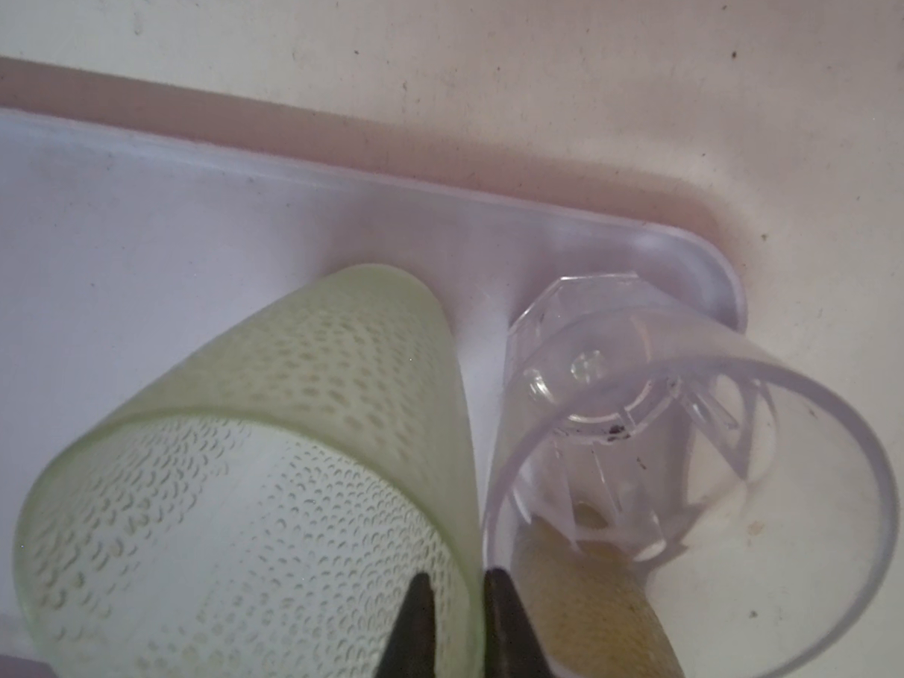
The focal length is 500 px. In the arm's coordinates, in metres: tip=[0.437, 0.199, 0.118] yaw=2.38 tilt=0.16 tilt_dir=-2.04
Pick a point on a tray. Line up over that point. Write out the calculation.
Tray: pixel (5, 260)
Going straight down, the gripper lands at: (461, 600)
Gap right in the image ≈ -0.175 m
Gap up in the image ≈ 0.037 m
Image right, in the arm's axes = (cos(yaw), sin(yaw)) = (cos(2.38), sin(2.38)) = (-0.724, 0.690)
Image up, in the arm's axes = (-sin(yaw), cos(yaw)) = (-0.690, -0.724)
Move = gap right × image right + gap up × image up = -0.175 × (-0.724, 0.690) + 0.037 × (-0.690, -0.724) = (0.101, -0.148) m
New position = tip + move = (0.437, 0.199) + (0.101, -0.148) = (0.538, 0.051) m
Length of the move = √(0.101² + (-0.148)²) = 0.179 m
Lined up to begin with (within 0.02 m)? 0.179 ≥ 0.02, so no
